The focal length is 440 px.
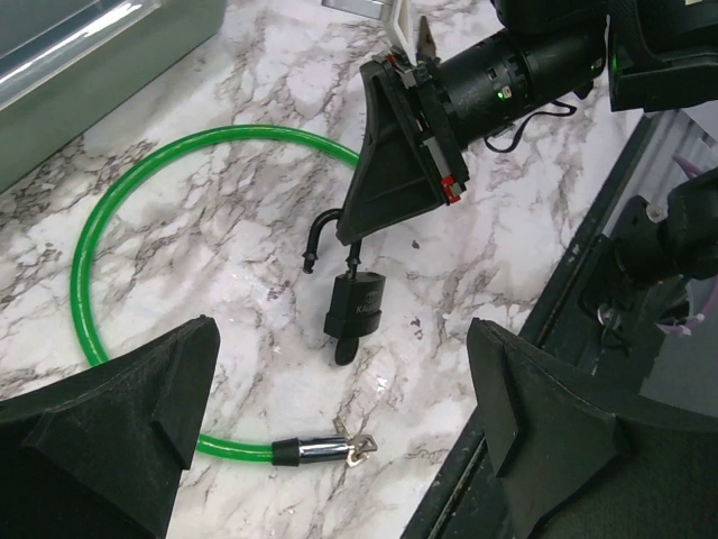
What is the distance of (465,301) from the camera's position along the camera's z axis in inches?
17.36

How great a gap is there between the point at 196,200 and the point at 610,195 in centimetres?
49.7

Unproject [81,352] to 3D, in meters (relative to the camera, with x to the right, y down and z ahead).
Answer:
(-0.207, 0.057, 0.320)

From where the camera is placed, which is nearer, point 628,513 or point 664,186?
point 628,513

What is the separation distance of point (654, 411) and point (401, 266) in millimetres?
358

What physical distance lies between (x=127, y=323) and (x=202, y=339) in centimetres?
24.2

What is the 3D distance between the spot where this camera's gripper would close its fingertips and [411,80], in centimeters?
16.5

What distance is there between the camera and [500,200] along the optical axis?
0.497m

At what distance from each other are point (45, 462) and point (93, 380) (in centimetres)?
2.6

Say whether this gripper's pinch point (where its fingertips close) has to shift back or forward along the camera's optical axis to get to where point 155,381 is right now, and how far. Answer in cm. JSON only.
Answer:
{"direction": "back", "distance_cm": 4.5}

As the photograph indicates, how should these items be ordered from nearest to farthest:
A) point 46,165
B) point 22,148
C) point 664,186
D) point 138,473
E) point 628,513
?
point 628,513 < point 138,473 < point 22,148 < point 46,165 < point 664,186

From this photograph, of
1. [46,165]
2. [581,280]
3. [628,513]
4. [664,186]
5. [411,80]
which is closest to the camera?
[628,513]

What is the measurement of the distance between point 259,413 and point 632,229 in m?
0.470

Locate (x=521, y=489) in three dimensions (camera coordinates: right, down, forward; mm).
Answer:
(37, 51, 103)

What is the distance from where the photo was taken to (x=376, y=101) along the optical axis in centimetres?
27.1

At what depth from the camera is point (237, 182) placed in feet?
1.314

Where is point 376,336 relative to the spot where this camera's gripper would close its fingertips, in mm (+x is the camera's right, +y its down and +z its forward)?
(19, 37, 251)

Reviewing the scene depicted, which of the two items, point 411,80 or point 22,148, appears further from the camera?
point 22,148

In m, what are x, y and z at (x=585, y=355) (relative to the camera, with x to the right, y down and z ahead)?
(0.238, 0.086, 0.468)

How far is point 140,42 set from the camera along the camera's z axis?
1.113 feet

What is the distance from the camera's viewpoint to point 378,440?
37.3 centimetres

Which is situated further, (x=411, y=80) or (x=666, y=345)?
(x=666, y=345)

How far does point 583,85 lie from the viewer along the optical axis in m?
0.283

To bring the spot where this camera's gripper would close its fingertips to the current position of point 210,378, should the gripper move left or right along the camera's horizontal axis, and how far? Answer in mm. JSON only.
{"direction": "left", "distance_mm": 43}

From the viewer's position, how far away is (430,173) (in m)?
0.289

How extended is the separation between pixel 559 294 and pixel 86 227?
458 millimetres

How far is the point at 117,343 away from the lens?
0.330 m
